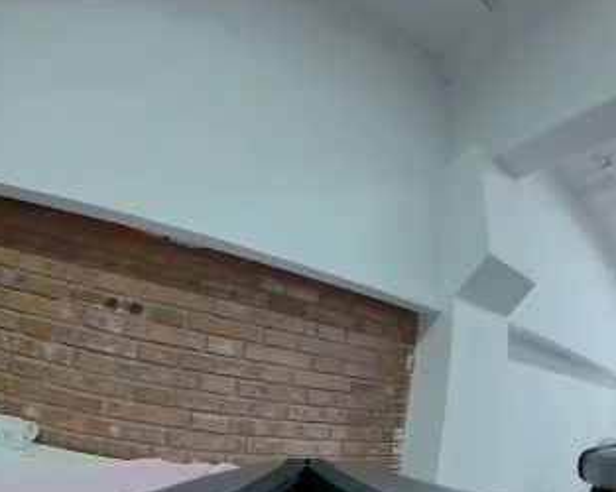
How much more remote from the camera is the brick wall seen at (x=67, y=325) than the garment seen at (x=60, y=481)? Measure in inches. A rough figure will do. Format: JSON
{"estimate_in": 11}
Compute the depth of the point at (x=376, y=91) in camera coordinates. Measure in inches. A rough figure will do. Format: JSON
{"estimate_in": 54}
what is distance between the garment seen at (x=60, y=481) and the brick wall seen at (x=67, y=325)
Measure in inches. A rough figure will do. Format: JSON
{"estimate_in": 16}
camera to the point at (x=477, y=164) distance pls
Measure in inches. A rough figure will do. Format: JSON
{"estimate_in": 48}
